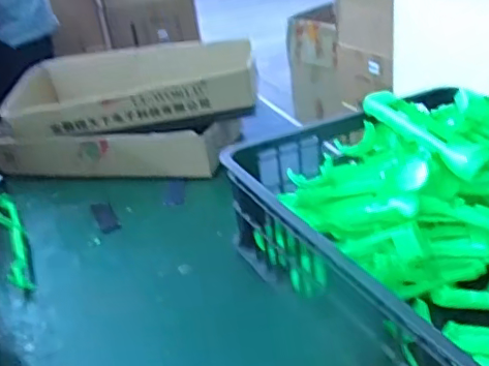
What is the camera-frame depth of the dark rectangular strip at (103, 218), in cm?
89.8
